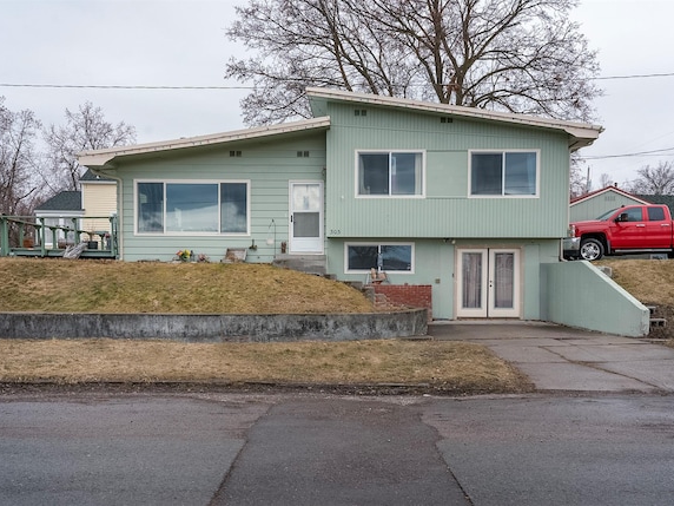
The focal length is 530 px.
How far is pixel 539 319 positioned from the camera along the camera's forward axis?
16073mm

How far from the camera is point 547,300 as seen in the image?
626 inches

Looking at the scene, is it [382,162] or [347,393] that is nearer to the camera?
[347,393]

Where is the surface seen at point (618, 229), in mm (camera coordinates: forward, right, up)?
(17009, 9070, 761)

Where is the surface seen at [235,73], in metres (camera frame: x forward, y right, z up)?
(26.28, -5.04, 8.86)

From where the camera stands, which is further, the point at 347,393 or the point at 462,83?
the point at 462,83

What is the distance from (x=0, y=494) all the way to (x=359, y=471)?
2872 millimetres

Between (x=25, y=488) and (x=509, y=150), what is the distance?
14.5 meters

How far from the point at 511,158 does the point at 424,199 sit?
2.87 metres

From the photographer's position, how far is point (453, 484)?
4345 mm

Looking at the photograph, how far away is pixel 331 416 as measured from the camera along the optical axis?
6.37m

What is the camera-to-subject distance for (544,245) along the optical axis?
16.0 metres

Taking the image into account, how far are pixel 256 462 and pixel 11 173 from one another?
49247mm

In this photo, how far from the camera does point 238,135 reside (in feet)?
49.8

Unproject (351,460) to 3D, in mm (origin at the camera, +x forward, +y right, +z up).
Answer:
(4897, 136, -1916)

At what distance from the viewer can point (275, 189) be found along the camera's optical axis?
1602 centimetres

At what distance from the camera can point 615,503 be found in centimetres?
402

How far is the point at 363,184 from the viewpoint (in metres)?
15.7

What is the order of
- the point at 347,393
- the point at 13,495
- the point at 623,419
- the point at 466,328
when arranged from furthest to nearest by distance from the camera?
the point at 466,328 > the point at 347,393 > the point at 623,419 > the point at 13,495

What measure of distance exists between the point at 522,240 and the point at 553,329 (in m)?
3.09

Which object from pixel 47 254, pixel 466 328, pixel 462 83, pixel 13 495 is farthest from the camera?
pixel 462 83

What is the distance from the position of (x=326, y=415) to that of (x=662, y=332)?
32.2 feet

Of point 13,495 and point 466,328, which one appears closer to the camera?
point 13,495
